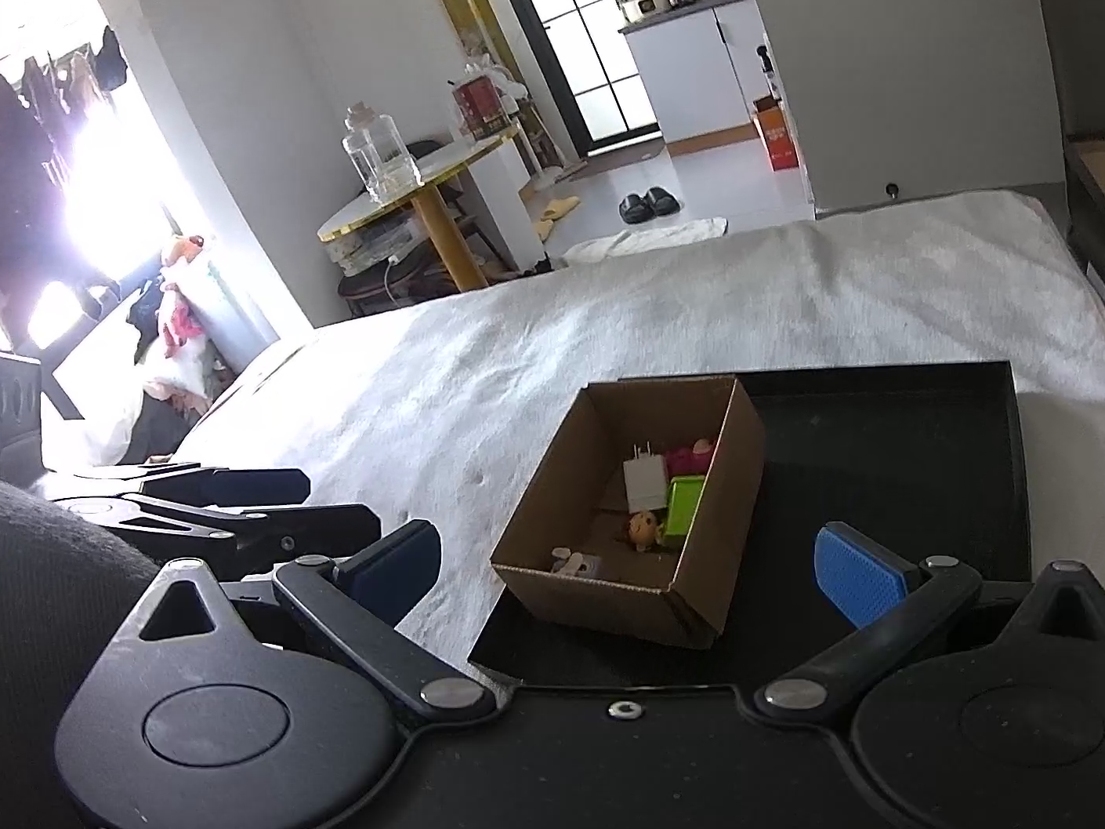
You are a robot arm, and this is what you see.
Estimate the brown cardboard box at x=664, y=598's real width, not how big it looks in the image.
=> The brown cardboard box at x=664, y=598 is approximately 6.7 in in width.
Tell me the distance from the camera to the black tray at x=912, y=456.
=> The black tray at x=912, y=456 lies at roughly 16.7 in from the camera.
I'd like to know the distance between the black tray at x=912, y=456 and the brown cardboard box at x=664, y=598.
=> A straight line from the black tray at x=912, y=456 to the brown cardboard box at x=664, y=598 would be 9.4 in long.
